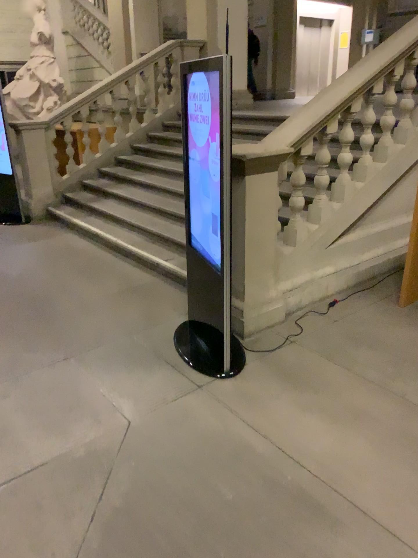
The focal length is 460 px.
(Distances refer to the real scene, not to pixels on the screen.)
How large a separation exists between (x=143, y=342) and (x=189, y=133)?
1479mm

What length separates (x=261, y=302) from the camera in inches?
133

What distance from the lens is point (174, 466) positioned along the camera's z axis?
7.25 ft

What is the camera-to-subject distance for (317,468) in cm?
218

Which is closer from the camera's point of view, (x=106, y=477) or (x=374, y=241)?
(x=106, y=477)

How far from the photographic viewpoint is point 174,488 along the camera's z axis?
209cm

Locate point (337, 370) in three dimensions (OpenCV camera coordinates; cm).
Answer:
(82, 62, 292)

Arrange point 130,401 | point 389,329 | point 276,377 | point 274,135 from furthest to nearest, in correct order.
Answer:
point 389,329 → point 274,135 → point 276,377 → point 130,401

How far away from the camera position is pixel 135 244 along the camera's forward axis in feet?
16.1

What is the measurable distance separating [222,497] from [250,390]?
80 centimetres

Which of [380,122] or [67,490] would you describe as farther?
[380,122]

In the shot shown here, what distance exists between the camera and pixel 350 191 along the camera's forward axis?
3861mm

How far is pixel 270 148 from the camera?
3.01 m

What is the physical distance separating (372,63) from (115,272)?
287 cm

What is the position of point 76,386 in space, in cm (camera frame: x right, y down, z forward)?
(-80, 69, 282)

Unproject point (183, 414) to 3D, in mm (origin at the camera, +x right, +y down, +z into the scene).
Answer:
(-140, 782, 2566)

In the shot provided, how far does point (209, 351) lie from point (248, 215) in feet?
3.07

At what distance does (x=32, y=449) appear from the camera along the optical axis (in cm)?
232

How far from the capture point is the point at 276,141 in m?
3.11

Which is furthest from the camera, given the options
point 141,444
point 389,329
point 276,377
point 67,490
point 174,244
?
point 174,244

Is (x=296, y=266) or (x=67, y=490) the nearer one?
(x=67, y=490)

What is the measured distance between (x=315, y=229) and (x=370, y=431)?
5.80 ft

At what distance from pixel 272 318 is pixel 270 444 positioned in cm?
129
